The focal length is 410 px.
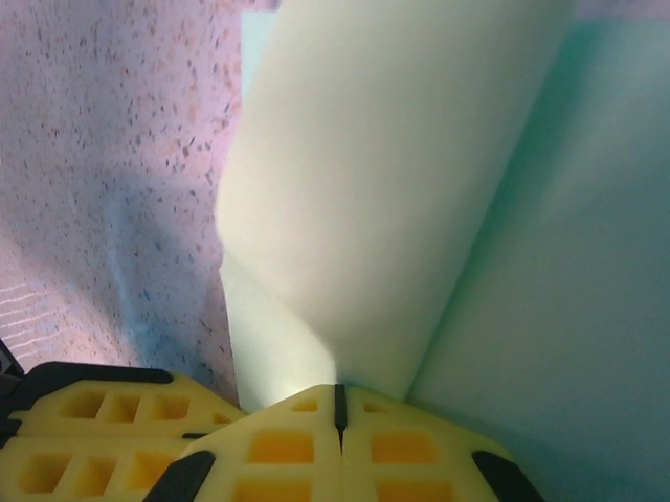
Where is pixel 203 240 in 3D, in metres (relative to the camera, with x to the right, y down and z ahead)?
(-0.039, -0.004, 0.120)

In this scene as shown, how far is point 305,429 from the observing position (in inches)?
2.76

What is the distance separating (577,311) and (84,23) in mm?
170

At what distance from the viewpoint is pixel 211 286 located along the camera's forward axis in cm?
12.3

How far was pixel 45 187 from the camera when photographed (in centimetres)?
21.1

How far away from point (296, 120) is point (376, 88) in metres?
0.020

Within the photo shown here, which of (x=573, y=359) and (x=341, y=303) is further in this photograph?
(x=341, y=303)

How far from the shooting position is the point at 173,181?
0.124 m

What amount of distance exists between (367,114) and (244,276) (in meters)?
0.058

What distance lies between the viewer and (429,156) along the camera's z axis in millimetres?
63

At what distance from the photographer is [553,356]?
0.205 feet

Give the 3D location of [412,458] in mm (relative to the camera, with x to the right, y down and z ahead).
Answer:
(13, 35, 71)

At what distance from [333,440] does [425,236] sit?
0.036 meters

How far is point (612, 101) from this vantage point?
0.050 metres

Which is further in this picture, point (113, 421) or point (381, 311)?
point (113, 421)

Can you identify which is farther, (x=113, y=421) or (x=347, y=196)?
(x=113, y=421)

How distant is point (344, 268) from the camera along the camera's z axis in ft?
0.263

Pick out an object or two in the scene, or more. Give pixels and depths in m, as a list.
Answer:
- paper [398, 188]: 0.068 m
